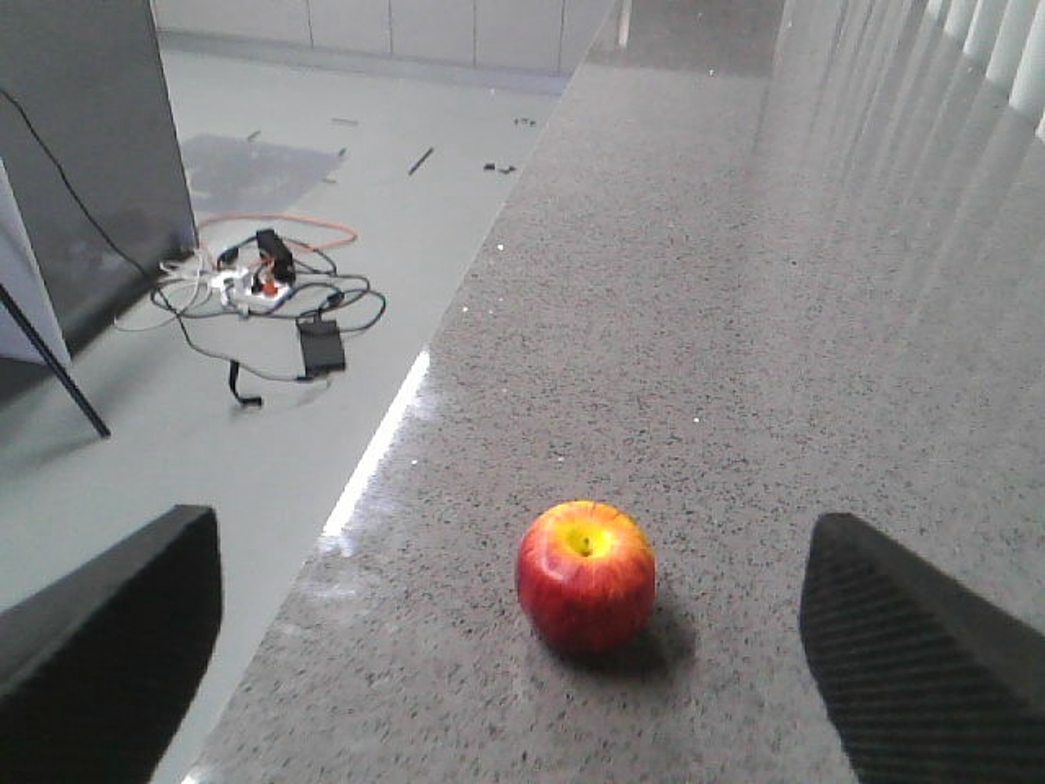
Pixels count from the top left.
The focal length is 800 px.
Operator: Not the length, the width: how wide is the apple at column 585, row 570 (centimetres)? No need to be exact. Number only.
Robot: 7
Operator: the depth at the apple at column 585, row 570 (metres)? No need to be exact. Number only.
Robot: 0.39
